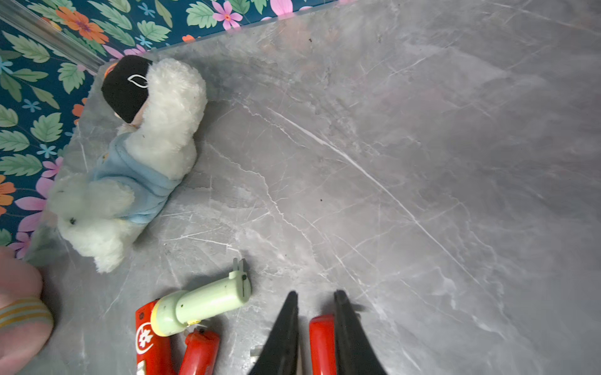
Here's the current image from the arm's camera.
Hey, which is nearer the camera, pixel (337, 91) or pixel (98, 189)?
Pixel (98, 189) is closer to the camera.

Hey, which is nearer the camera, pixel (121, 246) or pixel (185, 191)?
Pixel (121, 246) is closer to the camera.

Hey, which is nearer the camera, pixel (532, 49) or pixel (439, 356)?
Pixel (439, 356) is closer to the camera.

